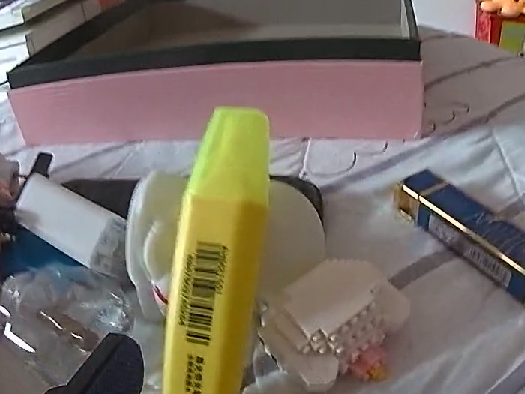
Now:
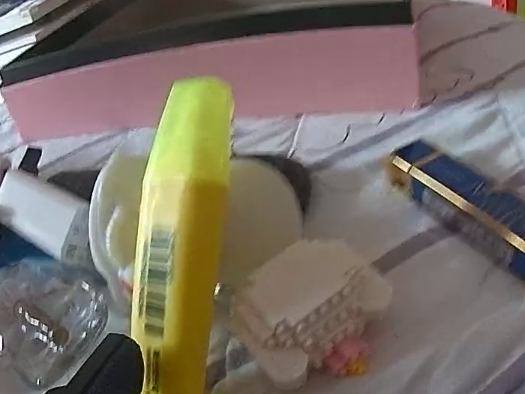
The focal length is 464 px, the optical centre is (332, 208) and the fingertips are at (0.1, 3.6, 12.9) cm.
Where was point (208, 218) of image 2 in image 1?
[249, 235]
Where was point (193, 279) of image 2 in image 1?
[238, 292]
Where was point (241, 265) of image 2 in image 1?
[277, 279]
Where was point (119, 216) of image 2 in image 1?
[157, 230]
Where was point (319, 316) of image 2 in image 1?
[350, 327]
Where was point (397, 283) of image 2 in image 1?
[413, 299]
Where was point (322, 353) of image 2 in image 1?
[348, 361]
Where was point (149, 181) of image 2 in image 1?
[191, 199]
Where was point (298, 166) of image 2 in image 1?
[313, 189]
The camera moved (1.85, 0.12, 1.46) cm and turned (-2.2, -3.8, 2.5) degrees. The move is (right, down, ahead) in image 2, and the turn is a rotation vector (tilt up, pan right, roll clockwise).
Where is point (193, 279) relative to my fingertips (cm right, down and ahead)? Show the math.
Same point in image 1: (238, 292)
Lens distortion: small
Without the rotation = (238, 292) rotated by (2.2, 3.8, -2.5) degrees = (273, 276)
Parallax in x = 273 − 193 = 80 px
Pixels from centre = 273 − 332 = -59 px
Depth = (focal length × move right − pixels from centre × move ahead) / parallax = (464 × 1.85 − (-59) × 1.46) / 80 = (858.4 − (-86.14)) / 80 = 944.54 / 80 = 11.8 cm
Right of the camera ≈ -3.7 cm
Down from the camera ≈ 1.9 cm
From the fingertips = (right, down, depth) − fingertips = (-3.7, 1.9, 11.8) − (0.1, 3.6, 12.9) = (-3.8, -1.7, -1.1) cm
Would closing now pinch that exact spot? no
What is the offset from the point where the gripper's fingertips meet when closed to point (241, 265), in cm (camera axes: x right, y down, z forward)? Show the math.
Same point in image 1: (277, 279)
Lens distortion: small
Without the rotation = (277, 279) rotated by (2.2, 3.8, -2.5) degrees = (311, 262)
Parallax in x = 311 − 241 = 70 px
Pixels from centre = 311 − 332 = -21 px
Depth = (focal length × move right − pixels from centre × move ahead) / parallax = (464 × 1.85 − (-21) × 1.46) / 70 = (858.4 − (-30.66)) / 70 = 889.06 / 70 = 12.7 cm
Right of the camera = (x − centre x) × depth / focal length = (241 − 332) × 12.7 / 464 = -2.5 cm
Down from the camera = (y − centre y) × depth / focal length = (265 − 208) × 12.7 / 464 = 1.6 cm
From the fingertips = (right, down, depth) − fingertips = (-2.5, 1.6, 12.7) − (0.1, 3.6, 12.9) = (-2.6, -2.0, -0.2) cm
Would closing now pinch that exact spot? no
